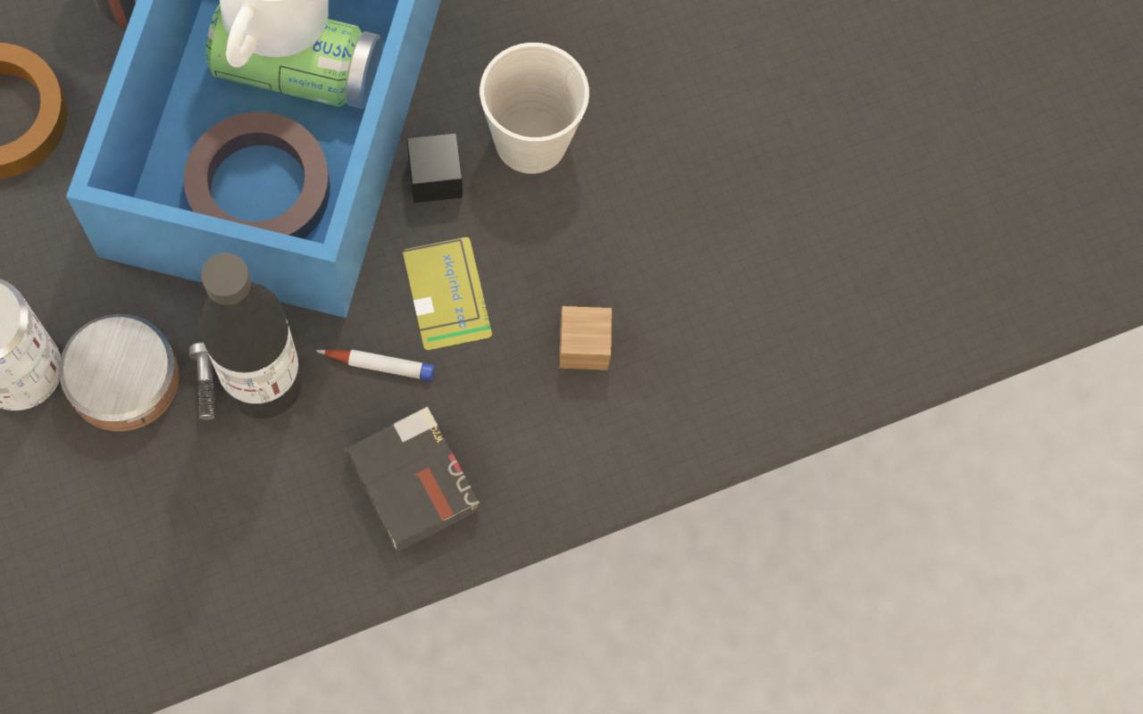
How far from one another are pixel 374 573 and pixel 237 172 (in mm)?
343

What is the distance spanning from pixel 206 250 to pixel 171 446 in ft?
0.506

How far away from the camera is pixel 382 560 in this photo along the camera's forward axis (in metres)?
1.366

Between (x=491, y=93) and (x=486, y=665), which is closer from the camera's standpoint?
(x=491, y=93)

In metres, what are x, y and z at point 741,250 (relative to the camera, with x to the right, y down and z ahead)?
(0.136, -0.085, 1.459)

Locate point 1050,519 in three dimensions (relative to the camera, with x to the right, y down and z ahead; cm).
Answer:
(59.6, 20.3, 227.3)

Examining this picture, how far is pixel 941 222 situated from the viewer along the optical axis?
1.475m

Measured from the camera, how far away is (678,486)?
1.395m

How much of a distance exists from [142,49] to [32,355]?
9.67 inches

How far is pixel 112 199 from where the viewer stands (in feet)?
4.321

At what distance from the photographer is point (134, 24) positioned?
1.361 meters

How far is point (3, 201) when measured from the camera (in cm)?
144.0

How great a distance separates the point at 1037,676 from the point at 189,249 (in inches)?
50.73

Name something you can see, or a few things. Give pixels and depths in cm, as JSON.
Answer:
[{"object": "cube", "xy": [585, 337], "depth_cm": 138.9}, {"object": "mug", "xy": [271, 27], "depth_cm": 137.4}]

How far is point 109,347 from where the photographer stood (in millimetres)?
1370

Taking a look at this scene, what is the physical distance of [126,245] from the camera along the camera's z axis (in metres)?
1.388

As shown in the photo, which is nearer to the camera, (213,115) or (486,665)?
(213,115)

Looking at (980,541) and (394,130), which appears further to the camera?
(980,541)
